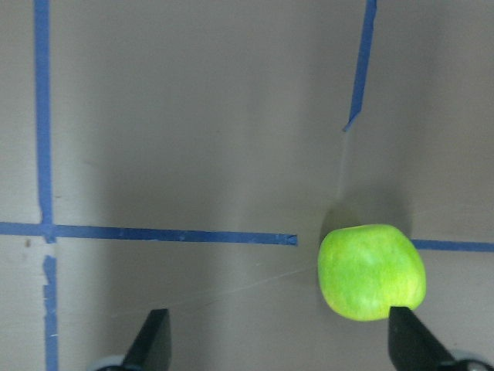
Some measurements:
the lime green apple forward distance from tips along the gripper's axis (m):
0.119
